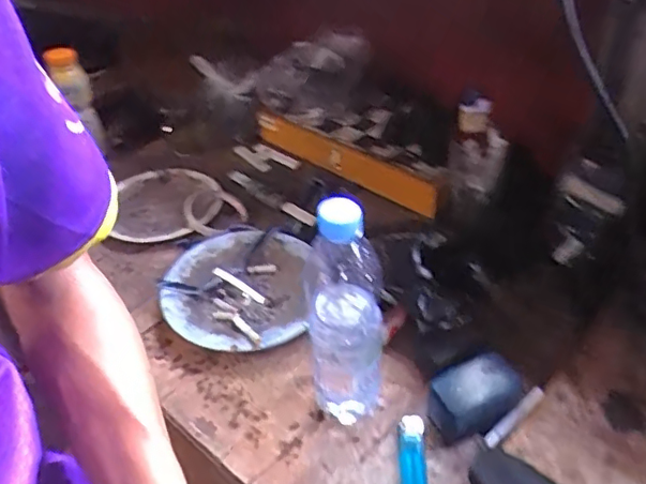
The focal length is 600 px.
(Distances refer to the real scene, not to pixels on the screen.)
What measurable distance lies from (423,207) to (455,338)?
254 mm

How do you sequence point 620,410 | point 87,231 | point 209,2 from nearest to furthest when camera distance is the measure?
point 87,231 < point 620,410 < point 209,2

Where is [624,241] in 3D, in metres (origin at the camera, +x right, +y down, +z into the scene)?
(0.343, -0.001, 0.686)

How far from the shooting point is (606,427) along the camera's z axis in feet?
1.769

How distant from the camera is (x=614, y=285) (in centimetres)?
66.9

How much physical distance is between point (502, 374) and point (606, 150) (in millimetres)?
266

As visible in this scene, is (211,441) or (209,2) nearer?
(211,441)

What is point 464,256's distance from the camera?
23.60 inches

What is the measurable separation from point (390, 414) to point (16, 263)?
1.221 feet

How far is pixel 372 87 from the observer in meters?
1.005

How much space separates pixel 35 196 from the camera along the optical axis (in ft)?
1.063

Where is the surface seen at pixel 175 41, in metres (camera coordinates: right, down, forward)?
(-0.282, -0.382, 1.147)

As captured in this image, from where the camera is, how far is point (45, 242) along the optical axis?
0.349 metres

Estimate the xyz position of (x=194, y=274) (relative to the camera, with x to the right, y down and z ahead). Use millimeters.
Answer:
(-157, 40, 736)

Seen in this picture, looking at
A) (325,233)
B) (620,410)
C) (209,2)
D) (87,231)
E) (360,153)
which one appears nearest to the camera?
(87,231)

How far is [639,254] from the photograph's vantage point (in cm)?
70.9

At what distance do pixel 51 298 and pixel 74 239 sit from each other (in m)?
0.064

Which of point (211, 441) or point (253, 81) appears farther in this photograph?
point (253, 81)

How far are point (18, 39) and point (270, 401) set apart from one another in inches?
16.71

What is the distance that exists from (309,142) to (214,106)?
8.43 inches

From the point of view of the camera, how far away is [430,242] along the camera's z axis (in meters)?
0.603

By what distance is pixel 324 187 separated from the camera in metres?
0.870

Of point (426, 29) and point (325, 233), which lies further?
point (426, 29)
